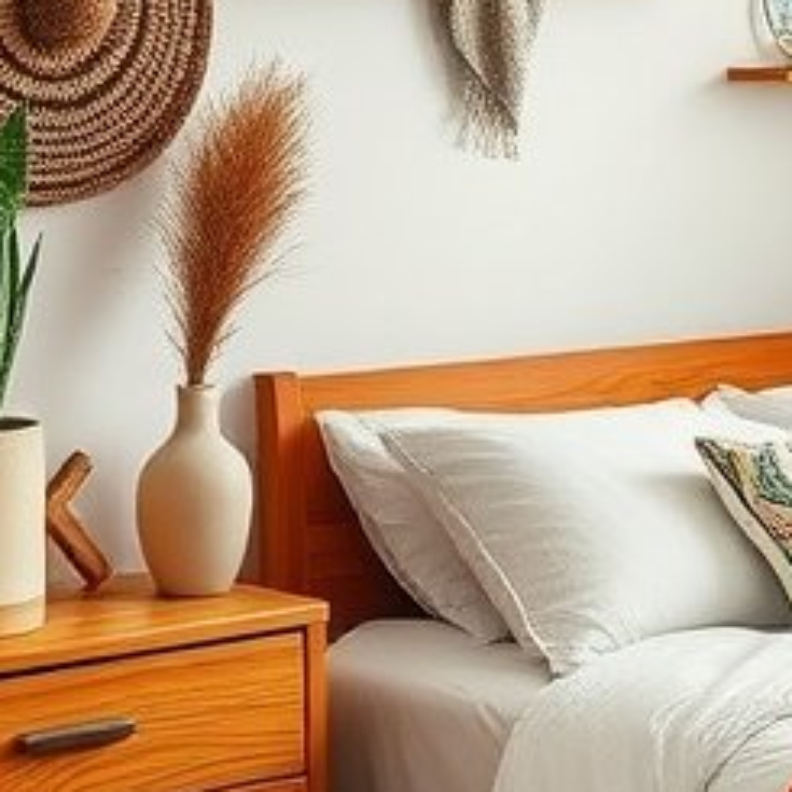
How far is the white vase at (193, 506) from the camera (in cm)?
384.6
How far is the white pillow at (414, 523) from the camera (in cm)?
413.3
